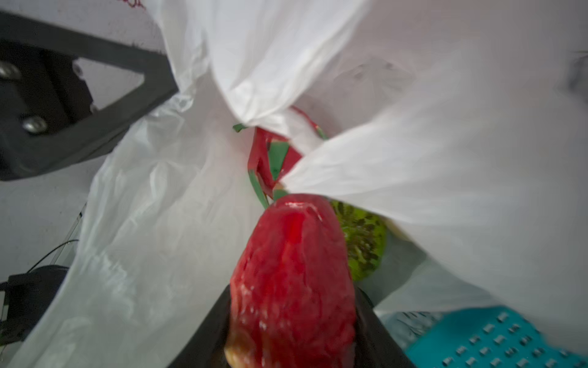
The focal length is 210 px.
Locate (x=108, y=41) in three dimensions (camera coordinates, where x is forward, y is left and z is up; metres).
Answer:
(0.096, 0.086, 0.061)

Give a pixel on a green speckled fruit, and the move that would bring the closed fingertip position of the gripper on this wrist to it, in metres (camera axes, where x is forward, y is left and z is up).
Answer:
(362,245), offset (0.087, -0.063, -0.002)

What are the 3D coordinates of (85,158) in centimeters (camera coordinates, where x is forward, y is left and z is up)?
(10.1, 10.1, 1.1)

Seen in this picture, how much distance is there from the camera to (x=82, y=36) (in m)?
0.090

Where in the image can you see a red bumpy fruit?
(292, 271)

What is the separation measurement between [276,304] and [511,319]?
243mm

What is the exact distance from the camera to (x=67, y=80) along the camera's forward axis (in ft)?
0.297

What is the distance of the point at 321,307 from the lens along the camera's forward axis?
0.067 m

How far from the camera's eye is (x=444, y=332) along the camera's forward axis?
19.7cm

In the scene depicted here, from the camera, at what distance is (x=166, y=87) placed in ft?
0.320

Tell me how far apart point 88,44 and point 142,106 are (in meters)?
0.032

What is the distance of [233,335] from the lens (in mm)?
65

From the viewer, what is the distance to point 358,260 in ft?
0.593

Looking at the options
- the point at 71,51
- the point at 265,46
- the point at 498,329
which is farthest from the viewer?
the point at 498,329

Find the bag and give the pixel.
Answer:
(445, 159)

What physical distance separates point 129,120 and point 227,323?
9.5 centimetres

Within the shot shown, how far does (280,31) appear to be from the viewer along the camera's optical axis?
0.151 feet

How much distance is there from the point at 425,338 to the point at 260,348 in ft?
0.733

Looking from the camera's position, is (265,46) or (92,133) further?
(92,133)
